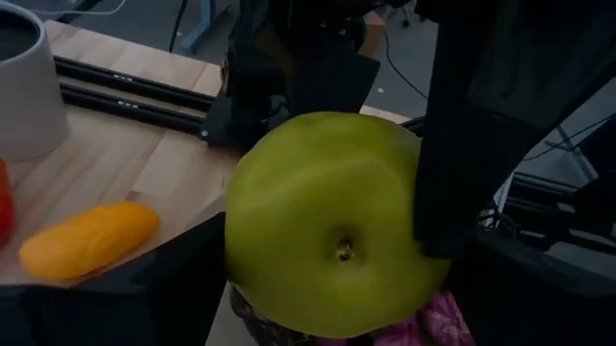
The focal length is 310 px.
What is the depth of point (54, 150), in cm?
39.2
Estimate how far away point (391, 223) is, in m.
0.079
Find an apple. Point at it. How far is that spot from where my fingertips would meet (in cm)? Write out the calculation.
Where the fingertips would meet: at (339, 230), depth ~ 11.0 cm
Apple: at (332, 273), depth ~ 8.5 cm
Ahead = object depth - fingertip depth = 8.5 - 11.0 = -2.5 cm
Right of the fingertips ~ -0.4 cm
Down from the fingertips ~ 0.8 cm
Straight-line distance = sqrt(ahead**2 + right**2 + down**2) = sqrt((-2.5)**2 + (-0.4)**2 + 0.8**2) = 2.7 cm
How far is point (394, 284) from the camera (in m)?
0.085
